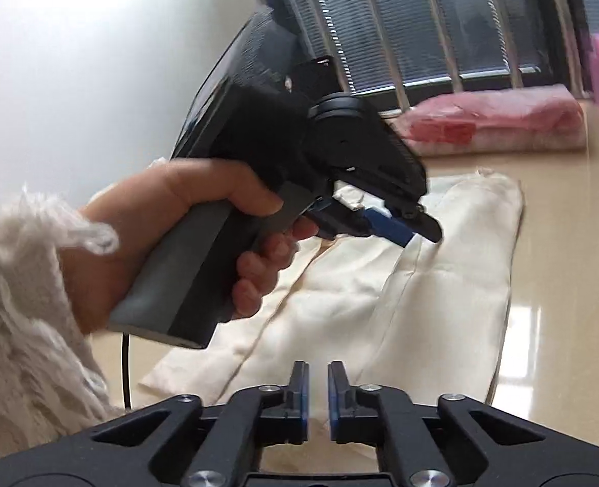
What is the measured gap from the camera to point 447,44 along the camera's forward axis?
2.246 feet

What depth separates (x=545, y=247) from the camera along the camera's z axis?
28.0 cm

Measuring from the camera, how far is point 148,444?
0.061 m

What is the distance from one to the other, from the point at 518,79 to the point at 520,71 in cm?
6.8

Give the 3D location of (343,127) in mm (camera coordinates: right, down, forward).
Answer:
(22, -60, 191)

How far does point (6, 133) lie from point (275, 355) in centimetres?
60.2

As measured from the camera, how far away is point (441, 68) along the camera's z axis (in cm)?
75.8

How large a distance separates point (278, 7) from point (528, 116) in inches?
29.43

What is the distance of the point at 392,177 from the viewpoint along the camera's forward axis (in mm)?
217

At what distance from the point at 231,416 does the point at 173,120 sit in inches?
32.48

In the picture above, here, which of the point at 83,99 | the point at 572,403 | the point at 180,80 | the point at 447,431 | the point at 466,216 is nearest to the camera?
the point at 447,431

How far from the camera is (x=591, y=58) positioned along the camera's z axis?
1.603 ft

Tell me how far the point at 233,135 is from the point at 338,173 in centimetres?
6.7

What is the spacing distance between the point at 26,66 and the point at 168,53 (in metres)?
0.345

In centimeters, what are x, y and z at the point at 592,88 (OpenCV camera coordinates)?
(57.9, -33.1, 55.3)

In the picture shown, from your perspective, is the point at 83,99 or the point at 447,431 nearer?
the point at 447,431

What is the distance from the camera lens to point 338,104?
0.621 feet

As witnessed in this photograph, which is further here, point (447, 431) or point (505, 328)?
point (505, 328)

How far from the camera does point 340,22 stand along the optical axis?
83.2 centimetres

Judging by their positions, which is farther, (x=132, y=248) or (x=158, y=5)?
(x=158, y=5)

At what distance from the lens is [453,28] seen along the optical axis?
2.345ft

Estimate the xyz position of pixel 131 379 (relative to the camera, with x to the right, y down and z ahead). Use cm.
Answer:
(-16.0, 12.4, 31.7)

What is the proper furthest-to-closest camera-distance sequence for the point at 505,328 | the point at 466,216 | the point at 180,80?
the point at 180,80 → the point at 466,216 → the point at 505,328
